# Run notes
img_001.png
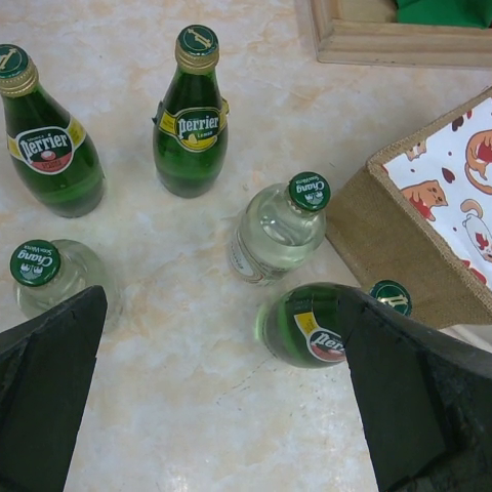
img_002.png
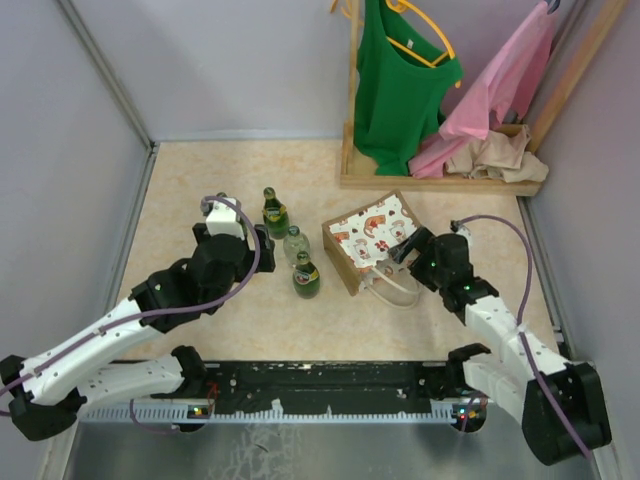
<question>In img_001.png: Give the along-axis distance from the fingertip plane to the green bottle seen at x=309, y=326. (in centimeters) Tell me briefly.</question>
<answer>Approximately 5.5 centimeters.</answer>
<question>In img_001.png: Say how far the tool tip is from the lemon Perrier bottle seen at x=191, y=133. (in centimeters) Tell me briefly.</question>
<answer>19.5 centimeters away.</answer>
